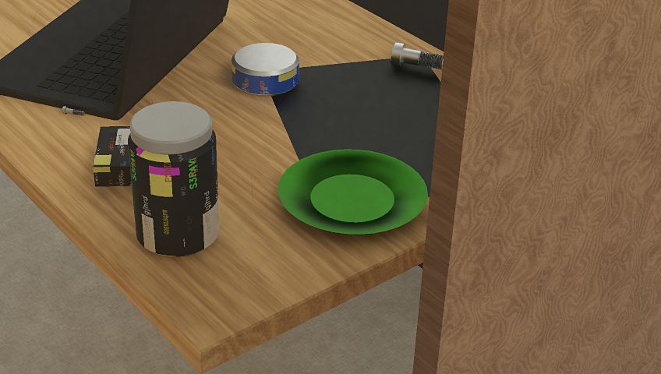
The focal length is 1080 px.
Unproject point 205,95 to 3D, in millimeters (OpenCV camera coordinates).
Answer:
(-155, -114, 1342)

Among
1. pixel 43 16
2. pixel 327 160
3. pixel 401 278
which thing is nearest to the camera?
pixel 327 160

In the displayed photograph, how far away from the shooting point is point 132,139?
101.8cm

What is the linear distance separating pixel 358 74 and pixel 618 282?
2.272ft

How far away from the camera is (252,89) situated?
1.336 meters

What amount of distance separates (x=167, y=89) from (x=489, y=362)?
76.3cm

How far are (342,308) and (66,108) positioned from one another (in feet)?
3.182

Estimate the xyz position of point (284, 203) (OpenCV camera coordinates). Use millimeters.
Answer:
(-48, 17, 1128)

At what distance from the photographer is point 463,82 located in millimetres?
548

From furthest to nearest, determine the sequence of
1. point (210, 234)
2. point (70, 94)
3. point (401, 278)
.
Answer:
point (401, 278) → point (70, 94) → point (210, 234)

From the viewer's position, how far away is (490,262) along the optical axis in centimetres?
63.8

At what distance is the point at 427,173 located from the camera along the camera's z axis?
1.210 metres

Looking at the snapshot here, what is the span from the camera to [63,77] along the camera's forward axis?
1343mm

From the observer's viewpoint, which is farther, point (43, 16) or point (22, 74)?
point (43, 16)

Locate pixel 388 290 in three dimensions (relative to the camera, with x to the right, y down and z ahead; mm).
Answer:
(117, 209, 2188)

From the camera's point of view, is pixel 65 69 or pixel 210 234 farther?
pixel 65 69

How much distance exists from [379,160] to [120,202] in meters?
0.286

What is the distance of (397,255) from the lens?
3.572ft

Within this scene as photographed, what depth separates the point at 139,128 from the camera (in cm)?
101.4

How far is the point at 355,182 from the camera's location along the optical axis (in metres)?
1.184

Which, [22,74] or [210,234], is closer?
[210,234]

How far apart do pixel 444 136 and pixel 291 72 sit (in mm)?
781

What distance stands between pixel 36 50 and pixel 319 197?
481 millimetres
